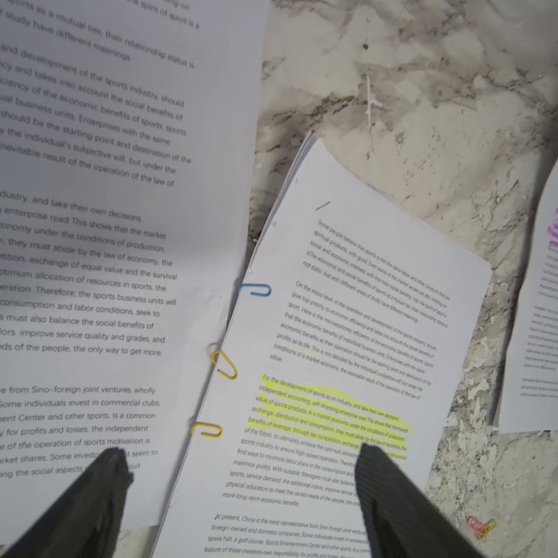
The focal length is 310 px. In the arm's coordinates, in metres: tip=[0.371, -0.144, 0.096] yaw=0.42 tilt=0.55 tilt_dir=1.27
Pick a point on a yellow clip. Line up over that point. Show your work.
Yellow clip: at (224, 363)
Spot straight below the gripper: (178, 372)
Offset right in the image ≈ 0.027 m
Offset up in the image ≈ 0.001 m
Image right, in the arm's axes = (cos(yaw), sin(yaw)) = (cos(0.42), sin(0.42)) = (0.913, 0.408)
Image up, in the arm's axes = (-sin(yaw), cos(yaw)) = (-0.408, 0.913)
Move = offset right · image right + offset up · image up = 0.027 · (0.913, 0.408) + 0.001 · (-0.408, 0.913) = (0.024, 0.012) m
Goal = tip + move = (0.371, -0.144) + (0.024, 0.012) = (0.395, -0.132) m
Length of the move = √(0.024² + 0.012²) = 0.027 m
Lined up to begin with (within 0.02 m)? 0.027 ≥ 0.02, so no
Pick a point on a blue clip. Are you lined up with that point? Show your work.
Blue clip: at (255, 289)
Spot straight below the gripper: (178, 372)
Offset right in the image ≈ 0.046 m
Offset up in the image ≈ 0.041 m
Image right, in the arm's axes = (cos(yaw), sin(yaw)) = (cos(0.42), sin(0.42)) = (0.913, 0.408)
Image up, in the arm's axes = (-sin(yaw), cos(yaw)) = (-0.408, 0.913)
Move = offset right · image right + offset up · image up = 0.046 · (0.913, 0.408) + 0.041 · (-0.408, 0.913) = (0.025, 0.056) m
Goal = tip + move = (0.371, -0.144) + (0.025, 0.056) = (0.396, -0.088) m
Length of the move = √(0.025² + 0.056²) = 0.061 m
Lined up (within 0.02 m)? 0.061 ≥ 0.02, so no
